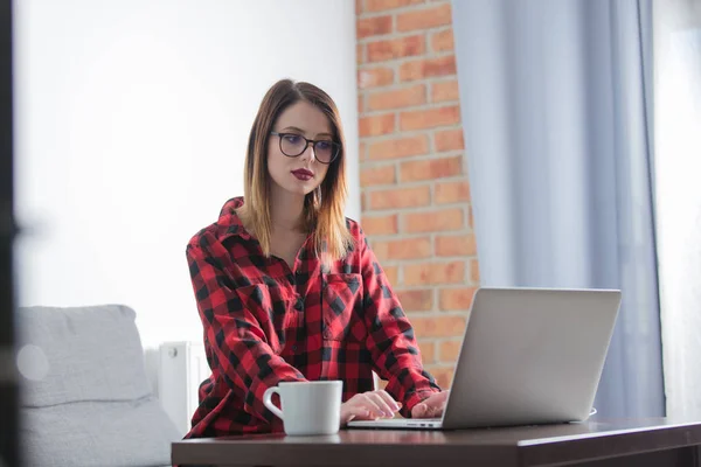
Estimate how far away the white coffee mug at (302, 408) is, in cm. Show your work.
Endpoints: (263, 403), (342, 403)
Real span ≈ 15.2 cm
Span in pixels = 342 - 263 = 79 px
Focal length ≈ 1550 px
Depth = focal length · real span / span in pixels = 1550 · 15.2 / 79 = 298.2 cm
